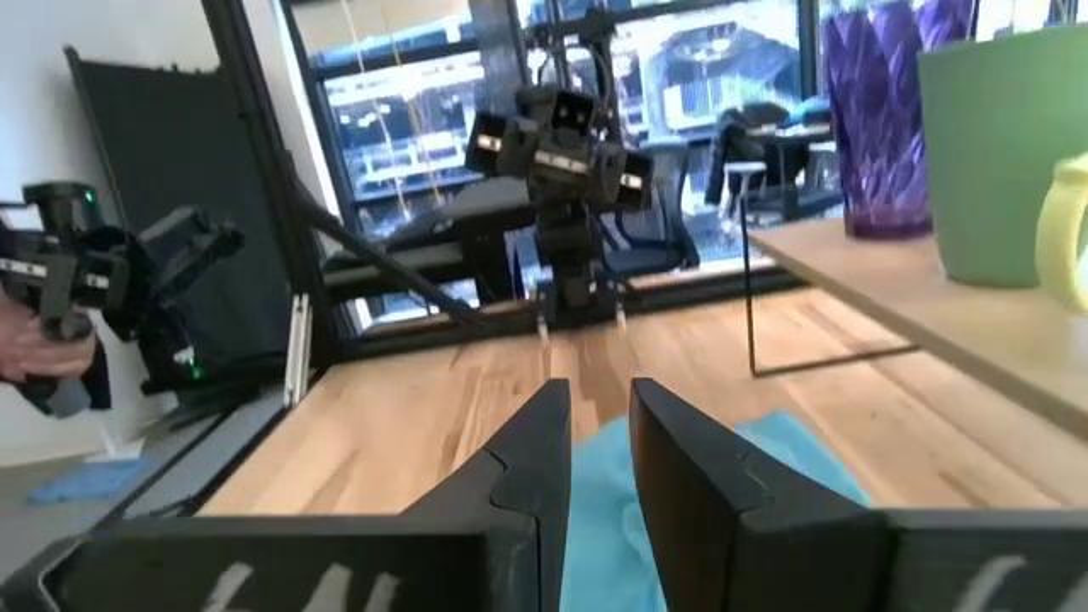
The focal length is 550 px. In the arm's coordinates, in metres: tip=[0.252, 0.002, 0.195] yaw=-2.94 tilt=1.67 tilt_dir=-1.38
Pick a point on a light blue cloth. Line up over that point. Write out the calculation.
Light blue cloth: at (609, 572)
Going straight down, the gripper lands: below the image
Offset right in the image ≈ -0.009 m
Offset up in the image ≈ 0.175 m
Image right, in the arm's axes = (cos(yaw), sin(yaw)) = (cos(-2.94), sin(-2.94)) = (-0.980, -0.200)
Image up, in the arm's axes = (-sin(yaw), cos(yaw)) = (0.200, -0.980)
Move = offset right * image right + offset up * image up = -0.009 * (-0.980, -0.200) + 0.175 * (0.200, -0.980) = (0.044, -0.170) m
Target = tip + move = (0.252, 0.002) + (0.044, -0.170) = (0.296, -0.168) m
Distance to move = sqrt(0.044^2 + (-0.170)^2) = 0.176 m
Lined up already (within 0.02 m)? 0.176 >= 0.02, so no
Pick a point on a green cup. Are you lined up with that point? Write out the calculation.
Green cup: at (1007, 84)
Going straight down, the gripper lands: below the image
Offset right in the image ≈ 0.199 m
Offset up in the image ≈ 0.161 m
Image right, in the arm's axes = (cos(yaw), sin(yaw)) = (cos(-2.94), sin(-2.94)) = (-0.980, -0.200)
Image up, in the arm's axes = (-sin(yaw), cos(yaw)) = (0.200, -0.980)
Move = offset right * image right + offset up * image up = 0.199 * (-0.980, -0.200) + 0.161 * (0.200, -0.980) = (-0.163, -0.198) m
Target = tip + move = (0.252, 0.002) + (-0.163, -0.198) = (0.089, -0.196) m
Distance to move = sqrt((-0.163)^2 + (-0.198)^2) = 0.256 m
Lined up (within 0.02 m)? 0.256 >= 0.02, so no
